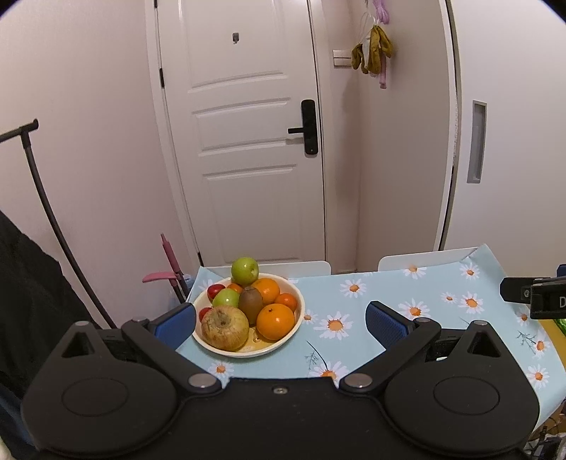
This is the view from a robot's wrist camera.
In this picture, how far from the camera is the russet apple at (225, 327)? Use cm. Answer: About 37.4 cm.
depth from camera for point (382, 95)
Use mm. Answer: About 798 mm.
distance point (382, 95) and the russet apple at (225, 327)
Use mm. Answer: About 910 mm.
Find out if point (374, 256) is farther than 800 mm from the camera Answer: Yes.
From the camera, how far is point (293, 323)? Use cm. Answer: About 40.5 cm.
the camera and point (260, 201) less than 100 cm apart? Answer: No.
